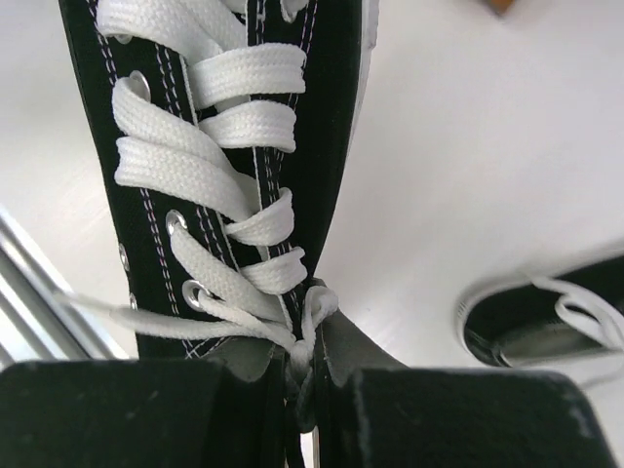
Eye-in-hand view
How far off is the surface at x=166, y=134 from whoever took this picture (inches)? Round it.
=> From the lens, the surface at x=166, y=134 is about 3 inches away.
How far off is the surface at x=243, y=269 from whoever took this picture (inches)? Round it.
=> From the lens, the surface at x=243, y=269 is about 4 inches away.
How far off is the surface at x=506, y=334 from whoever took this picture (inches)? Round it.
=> From the lens, the surface at x=506, y=334 is about 11 inches away.
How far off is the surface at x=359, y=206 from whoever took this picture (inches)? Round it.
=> From the lens, the surface at x=359, y=206 is about 13 inches away.
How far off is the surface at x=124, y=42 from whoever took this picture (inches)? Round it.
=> From the lens, the surface at x=124, y=42 is about 4 inches away.
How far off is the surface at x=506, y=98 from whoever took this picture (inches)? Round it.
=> From the lens, the surface at x=506, y=98 is about 13 inches away.
